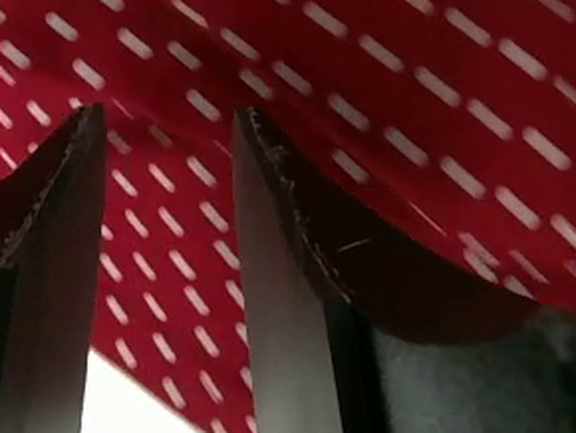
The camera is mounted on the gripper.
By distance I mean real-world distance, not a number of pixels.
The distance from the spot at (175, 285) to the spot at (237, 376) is 0.029 m.
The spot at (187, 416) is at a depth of 0.220 m.
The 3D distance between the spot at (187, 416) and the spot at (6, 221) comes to 0.140 m.
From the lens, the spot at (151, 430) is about 0.225 m away.
